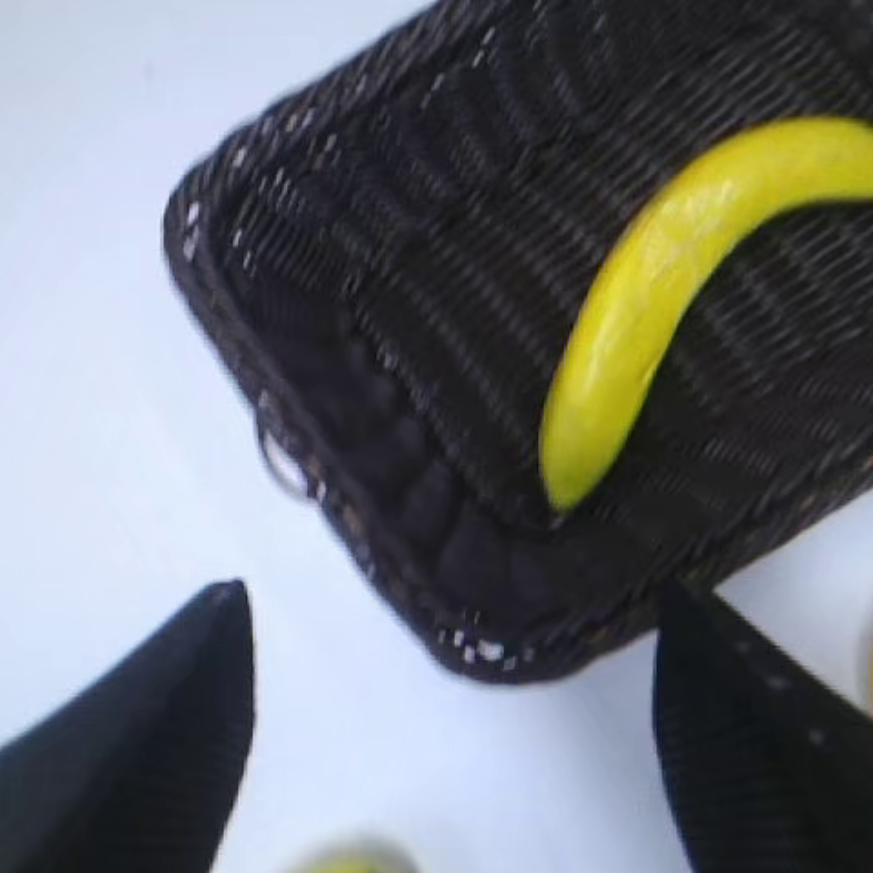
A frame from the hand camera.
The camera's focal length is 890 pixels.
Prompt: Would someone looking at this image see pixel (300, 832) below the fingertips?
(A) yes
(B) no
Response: (A) yes

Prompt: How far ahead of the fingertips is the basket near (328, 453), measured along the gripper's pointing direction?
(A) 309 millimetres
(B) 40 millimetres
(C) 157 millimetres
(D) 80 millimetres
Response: (C) 157 millimetres

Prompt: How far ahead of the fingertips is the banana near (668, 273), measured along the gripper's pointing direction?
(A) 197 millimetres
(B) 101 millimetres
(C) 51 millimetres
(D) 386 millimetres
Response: (A) 197 millimetres

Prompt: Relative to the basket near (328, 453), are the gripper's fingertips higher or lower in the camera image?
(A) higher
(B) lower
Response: (B) lower

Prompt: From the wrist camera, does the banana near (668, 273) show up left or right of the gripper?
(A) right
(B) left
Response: (A) right

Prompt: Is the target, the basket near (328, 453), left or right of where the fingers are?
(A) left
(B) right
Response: (A) left

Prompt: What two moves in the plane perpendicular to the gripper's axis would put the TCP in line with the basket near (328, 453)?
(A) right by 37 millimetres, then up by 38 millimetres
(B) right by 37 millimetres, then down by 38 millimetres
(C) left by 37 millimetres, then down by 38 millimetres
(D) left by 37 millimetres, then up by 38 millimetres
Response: (C) left by 37 millimetres, then down by 38 millimetres

